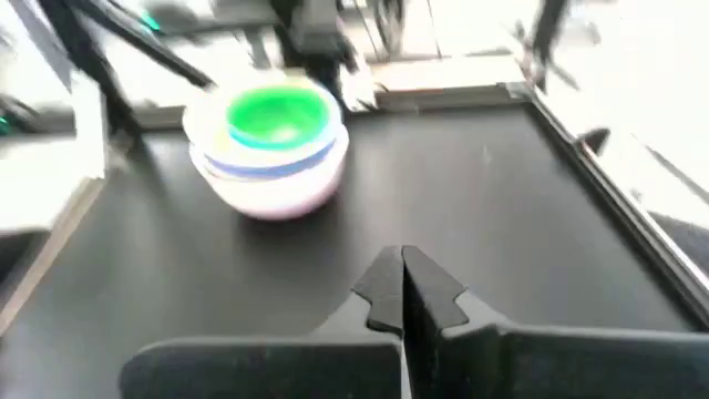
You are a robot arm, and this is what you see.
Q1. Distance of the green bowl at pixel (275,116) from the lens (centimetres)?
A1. 48cm.

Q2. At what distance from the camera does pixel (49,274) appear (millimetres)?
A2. 431mm.

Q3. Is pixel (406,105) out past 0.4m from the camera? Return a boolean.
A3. True

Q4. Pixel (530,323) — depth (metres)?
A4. 0.35m.

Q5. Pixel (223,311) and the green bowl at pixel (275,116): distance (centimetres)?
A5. 25cm.

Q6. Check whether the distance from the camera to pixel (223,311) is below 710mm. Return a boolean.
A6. True

